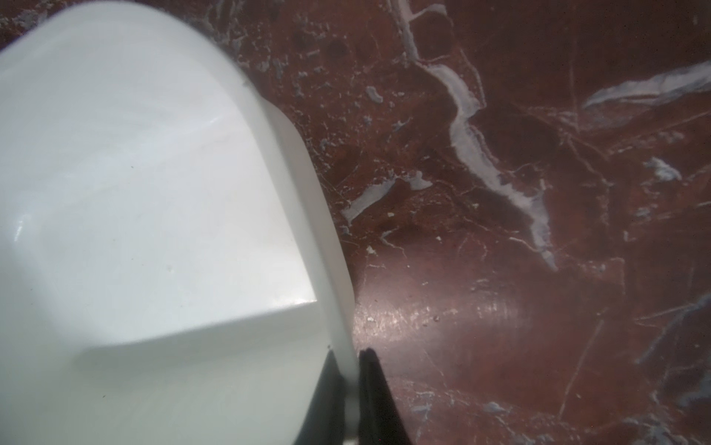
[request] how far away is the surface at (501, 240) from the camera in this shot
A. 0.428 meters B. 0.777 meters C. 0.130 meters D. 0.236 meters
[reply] C
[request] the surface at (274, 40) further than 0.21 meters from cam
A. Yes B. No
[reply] B
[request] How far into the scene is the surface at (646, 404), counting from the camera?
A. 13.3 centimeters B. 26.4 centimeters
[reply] A
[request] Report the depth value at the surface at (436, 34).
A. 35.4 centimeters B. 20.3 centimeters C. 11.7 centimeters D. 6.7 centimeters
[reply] C
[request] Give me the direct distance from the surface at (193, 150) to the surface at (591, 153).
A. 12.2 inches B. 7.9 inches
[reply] B
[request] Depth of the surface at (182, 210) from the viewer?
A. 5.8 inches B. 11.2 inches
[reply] A
